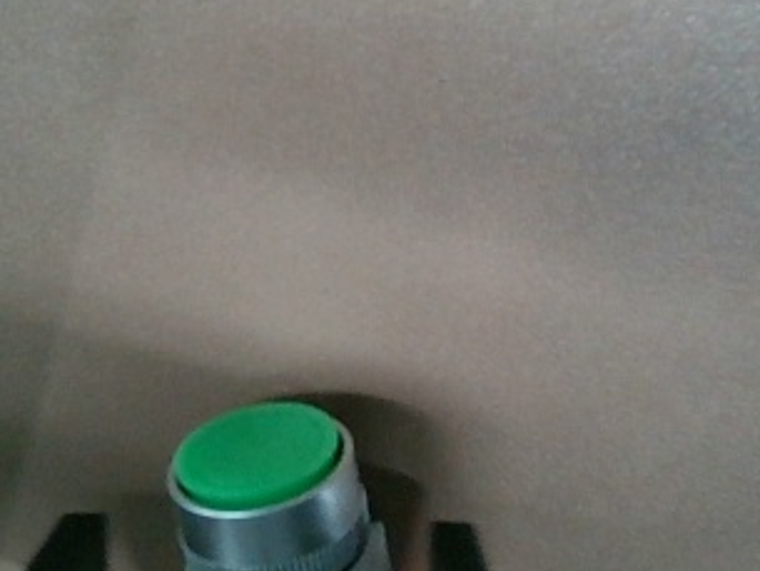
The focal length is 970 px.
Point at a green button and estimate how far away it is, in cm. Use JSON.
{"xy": [265, 455], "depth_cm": 13.8}
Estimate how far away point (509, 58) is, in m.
0.135
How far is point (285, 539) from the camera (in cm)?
13.2
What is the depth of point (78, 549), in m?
0.146
